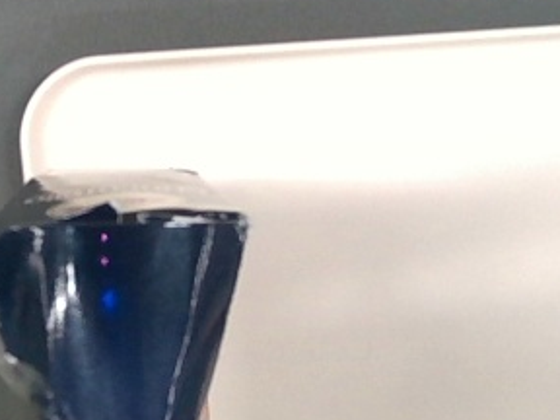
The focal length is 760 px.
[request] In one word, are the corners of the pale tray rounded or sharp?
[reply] Rounded
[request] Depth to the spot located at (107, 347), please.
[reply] 10.5cm
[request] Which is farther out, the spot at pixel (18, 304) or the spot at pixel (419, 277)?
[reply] The spot at pixel (419, 277)
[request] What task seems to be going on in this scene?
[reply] Possibly handling a dark, shiny item over a tray
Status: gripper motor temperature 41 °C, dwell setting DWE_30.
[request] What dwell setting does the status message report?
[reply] DWE_30
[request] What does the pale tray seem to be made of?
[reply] It seems to be made of smooth plastic.
